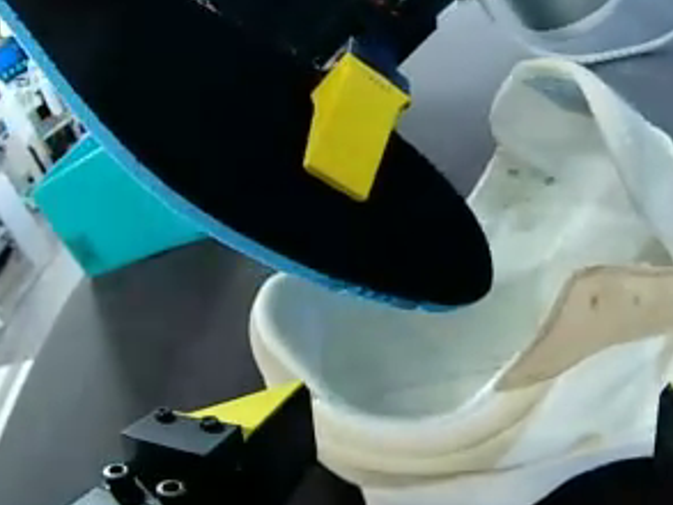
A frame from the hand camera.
From where the picture was taken, the point at x=161, y=333 is about 17in away.
The point at x=591, y=356 has a depth from the camera of 5in.
By my estimate, the point at x=152, y=95 is 4in from the camera.
